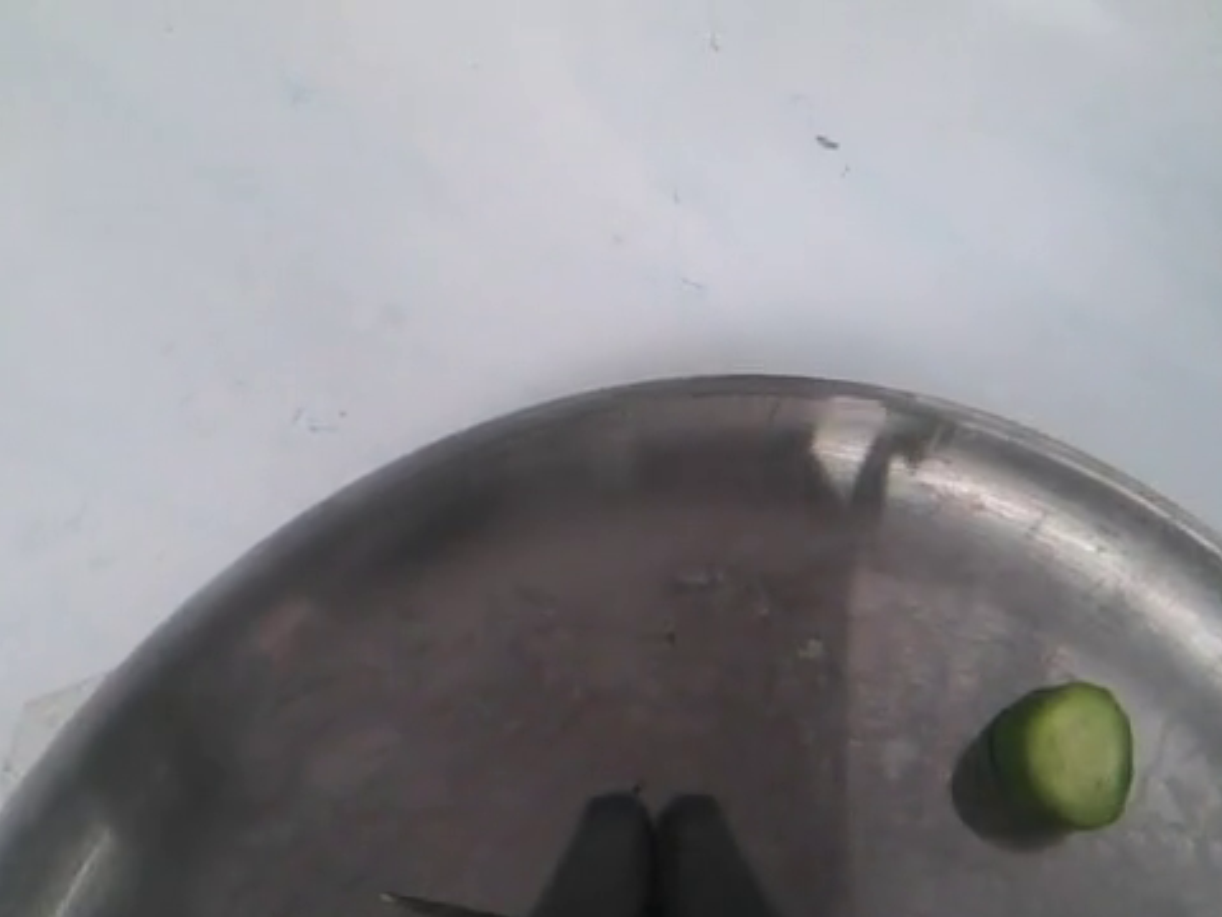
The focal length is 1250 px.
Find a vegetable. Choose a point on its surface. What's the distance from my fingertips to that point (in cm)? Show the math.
Where the fingertips would meet: pixel (654, 887), depth ≈ 12.0 cm
Vegetable: pixel (1062, 745), depth ≈ 21.2 cm
Ahead = object depth - fingertip depth = 21.2 - 12.0 = 9.2 cm
Right of the fingertips ≈ 7.0 cm
Down from the fingertips ≈ 0.0 cm
Total distance = sqrt(ahead^2 + right^2 + down^2) = sqrt(9.2^2 + 7.0^2 + 0.0^2) = 11.6 cm
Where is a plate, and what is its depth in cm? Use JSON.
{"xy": [762, 592], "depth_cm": 22.0}
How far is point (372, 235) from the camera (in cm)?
22.8
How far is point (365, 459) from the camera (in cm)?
21.2
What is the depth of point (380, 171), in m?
0.23
